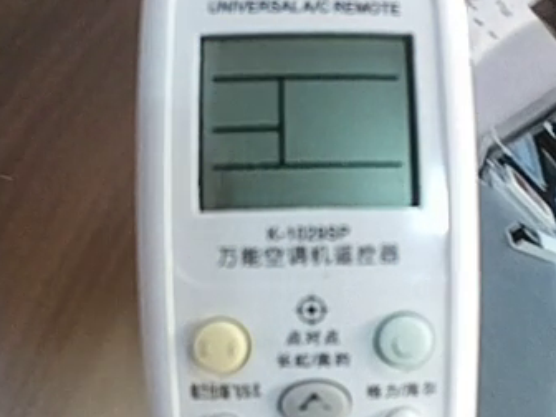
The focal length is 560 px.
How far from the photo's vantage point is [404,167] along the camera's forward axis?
0.238 feet

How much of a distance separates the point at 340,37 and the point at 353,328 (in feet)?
0.128

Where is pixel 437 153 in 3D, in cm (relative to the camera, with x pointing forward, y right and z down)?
(7.3, 2.1, -0.8)

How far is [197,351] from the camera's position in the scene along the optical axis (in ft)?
0.232

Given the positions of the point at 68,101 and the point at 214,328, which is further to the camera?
the point at 68,101

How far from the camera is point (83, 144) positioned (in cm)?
36.9

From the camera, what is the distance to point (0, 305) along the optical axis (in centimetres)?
27.8

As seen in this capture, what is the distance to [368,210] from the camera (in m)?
0.072

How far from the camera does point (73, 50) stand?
407 mm

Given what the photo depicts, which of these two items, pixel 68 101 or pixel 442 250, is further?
pixel 68 101

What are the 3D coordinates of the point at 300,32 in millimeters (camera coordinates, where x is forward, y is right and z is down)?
(73, 3, -24)

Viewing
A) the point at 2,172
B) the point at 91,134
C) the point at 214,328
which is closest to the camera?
the point at 214,328

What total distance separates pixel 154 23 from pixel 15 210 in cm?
27.8

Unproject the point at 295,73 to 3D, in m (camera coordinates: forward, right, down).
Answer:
(0.073, 0.002, -0.018)

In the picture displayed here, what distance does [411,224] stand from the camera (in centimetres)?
7.2

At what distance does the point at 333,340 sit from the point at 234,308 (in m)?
0.014

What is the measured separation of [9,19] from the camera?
0.378 meters

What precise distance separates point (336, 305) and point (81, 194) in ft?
1.016

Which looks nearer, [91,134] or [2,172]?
[2,172]

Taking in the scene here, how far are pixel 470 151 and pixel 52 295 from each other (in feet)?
0.927

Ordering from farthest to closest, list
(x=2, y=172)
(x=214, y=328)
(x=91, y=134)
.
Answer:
(x=91, y=134)
(x=2, y=172)
(x=214, y=328)

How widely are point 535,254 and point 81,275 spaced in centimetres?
66.2

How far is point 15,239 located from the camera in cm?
30.4
